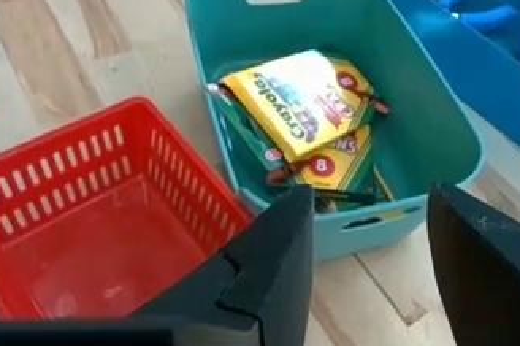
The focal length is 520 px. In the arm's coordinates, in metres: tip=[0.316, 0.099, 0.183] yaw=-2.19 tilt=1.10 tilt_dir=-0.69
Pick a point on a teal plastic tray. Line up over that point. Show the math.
Teal plastic tray: at (427, 96)
Where the gripper would land: below the picture
Gap right in the picture ≈ 0.076 m
Gap up in the picture ≈ 0.193 m
Picture right, in the arm's axes = (cos(yaw), sin(yaw)) = (cos(-2.19), sin(-2.19)) = (-0.580, -0.814)
Picture up, in the arm's axes = (-sin(yaw), cos(yaw)) = (0.814, -0.580)
Move = gap right × picture right + gap up × picture up = 0.076 × (-0.580, -0.814) + 0.193 × (0.814, -0.580) = (0.113, -0.174) m
New position = tip + move = (0.316, 0.099) + (0.113, -0.174) = (0.429, -0.075) m
Length of the move = √(0.113² + (-0.174)²) = 0.207 m
Already lined up (within 0.02 m)? 0.207 ≥ 0.02, so no
